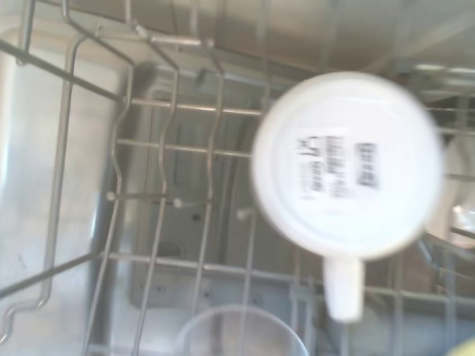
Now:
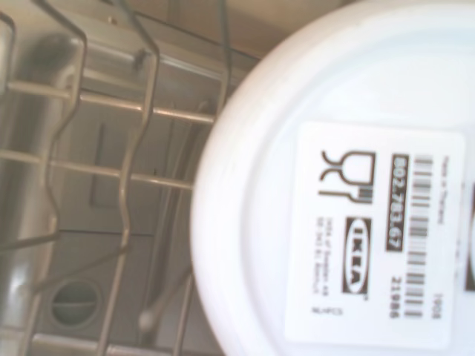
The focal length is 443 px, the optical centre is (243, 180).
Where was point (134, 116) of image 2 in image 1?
[201, 117]
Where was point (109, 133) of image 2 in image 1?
[184, 130]
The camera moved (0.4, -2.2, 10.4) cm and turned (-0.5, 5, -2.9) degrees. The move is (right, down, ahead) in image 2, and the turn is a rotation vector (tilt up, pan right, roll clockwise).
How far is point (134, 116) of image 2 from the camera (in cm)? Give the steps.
In image 1: (201, 117)
Lens distortion: small
Corrected for the turn = (201, 117) rotated by (0.5, -5, 2.9) degrees = (165, 109)
Parallax in x = 165 - 134 = 31 px
Pixels from centre = 165 - 243 = -78 px
Depth = (focal length * move right - pixels from centre * move ahead) / parallax = (443 * 0.4 - (-78) * 10.4) / 31 = (177.2 - (-811.2)) / 31 = 988.4 / 31 = 31.9 cm
